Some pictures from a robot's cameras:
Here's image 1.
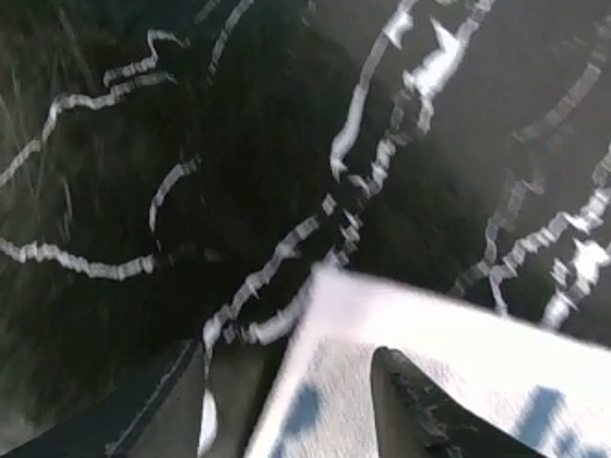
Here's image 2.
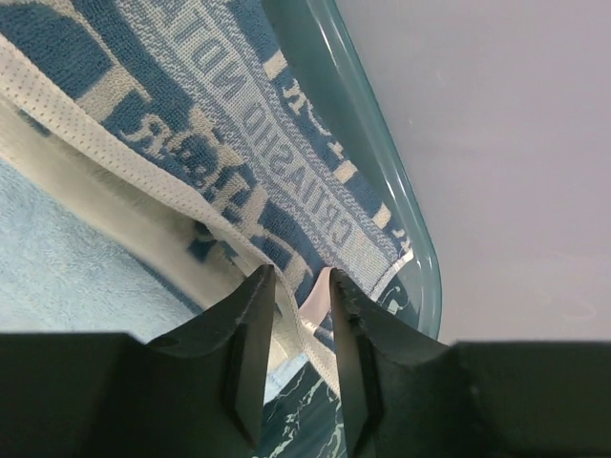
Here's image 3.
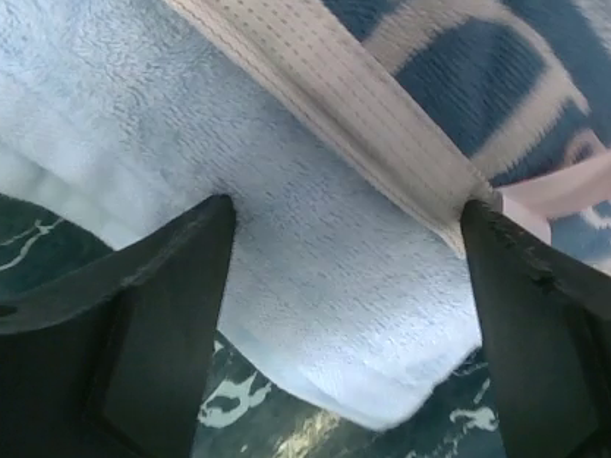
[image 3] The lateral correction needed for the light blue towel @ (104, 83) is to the left.
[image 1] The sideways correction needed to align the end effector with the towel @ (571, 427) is 75 millimetres right.
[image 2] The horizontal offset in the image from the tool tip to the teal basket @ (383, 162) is 52 millimetres right.
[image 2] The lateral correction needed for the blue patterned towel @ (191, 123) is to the left.
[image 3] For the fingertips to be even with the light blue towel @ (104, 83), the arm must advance 12 millimetres.
